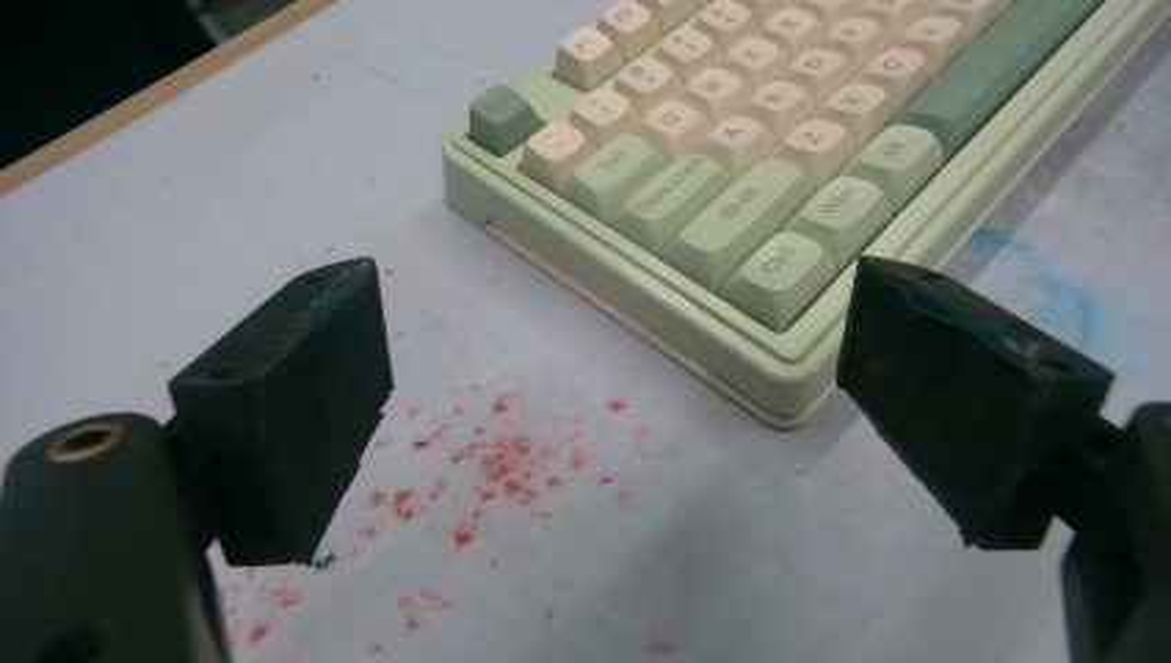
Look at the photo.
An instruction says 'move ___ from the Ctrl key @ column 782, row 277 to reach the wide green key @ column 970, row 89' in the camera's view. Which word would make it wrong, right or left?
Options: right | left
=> left
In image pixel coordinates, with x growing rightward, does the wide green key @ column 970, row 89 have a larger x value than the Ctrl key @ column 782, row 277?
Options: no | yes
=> yes
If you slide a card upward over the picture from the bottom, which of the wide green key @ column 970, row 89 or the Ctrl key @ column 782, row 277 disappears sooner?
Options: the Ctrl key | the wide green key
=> the Ctrl key
